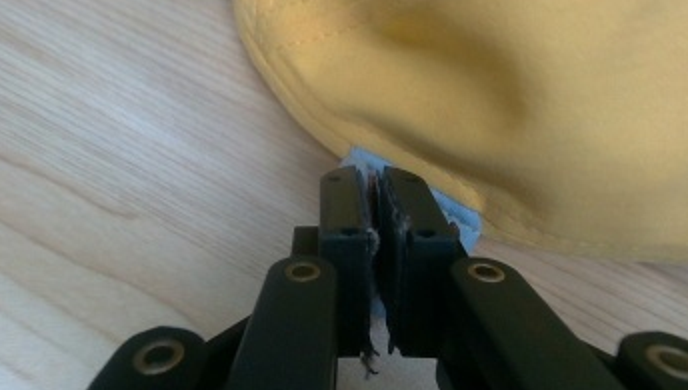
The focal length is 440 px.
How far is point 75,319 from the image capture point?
106mm

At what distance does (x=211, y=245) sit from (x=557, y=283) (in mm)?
113

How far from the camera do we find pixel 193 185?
126mm

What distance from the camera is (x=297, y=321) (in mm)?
61

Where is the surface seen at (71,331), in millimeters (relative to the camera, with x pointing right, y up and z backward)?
(-67, -34, -105)

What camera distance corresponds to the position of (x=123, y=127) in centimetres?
12.7

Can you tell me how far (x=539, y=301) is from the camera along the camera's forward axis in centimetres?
6.6

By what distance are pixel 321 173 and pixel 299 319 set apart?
7.8 cm

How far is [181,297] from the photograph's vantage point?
0.115 meters

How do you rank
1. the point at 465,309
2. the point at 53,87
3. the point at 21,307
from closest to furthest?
the point at 465,309, the point at 21,307, the point at 53,87

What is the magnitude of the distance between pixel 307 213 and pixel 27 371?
0.080m

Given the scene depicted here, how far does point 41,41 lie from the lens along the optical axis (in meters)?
0.129

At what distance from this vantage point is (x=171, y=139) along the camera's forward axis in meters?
0.130

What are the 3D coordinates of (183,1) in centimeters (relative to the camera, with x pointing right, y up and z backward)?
(-5.7, 6.8, -14.9)

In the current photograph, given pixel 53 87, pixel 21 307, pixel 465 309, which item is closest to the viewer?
pixel 465 309

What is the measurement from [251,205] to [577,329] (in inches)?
4.43

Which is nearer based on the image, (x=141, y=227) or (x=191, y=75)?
(x=141, y=227)

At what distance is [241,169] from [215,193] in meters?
0.011

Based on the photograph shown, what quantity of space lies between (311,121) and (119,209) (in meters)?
0.060

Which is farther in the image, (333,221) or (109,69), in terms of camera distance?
(109,69)

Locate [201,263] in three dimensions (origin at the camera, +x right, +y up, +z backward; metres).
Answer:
(-0.040, -0.019, -0.119)

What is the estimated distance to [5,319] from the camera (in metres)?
0.101

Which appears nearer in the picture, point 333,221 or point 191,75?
point 333,221
